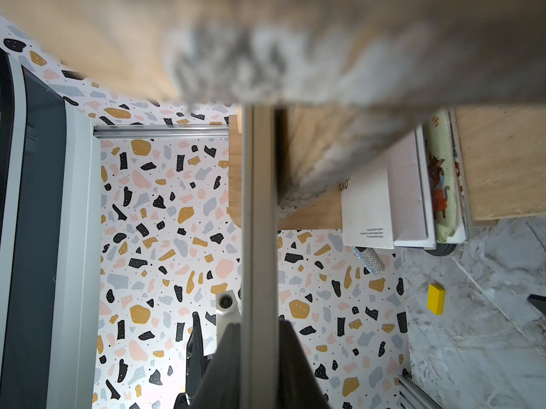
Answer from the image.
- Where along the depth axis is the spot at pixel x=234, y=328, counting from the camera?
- 82mm
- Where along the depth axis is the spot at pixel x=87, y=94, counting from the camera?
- 566mm
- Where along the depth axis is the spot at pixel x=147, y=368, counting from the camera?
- 689mm
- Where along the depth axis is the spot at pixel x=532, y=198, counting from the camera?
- 197mm
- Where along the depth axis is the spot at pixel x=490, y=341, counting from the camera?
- 454mm
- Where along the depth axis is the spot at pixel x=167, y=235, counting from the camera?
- 735mm
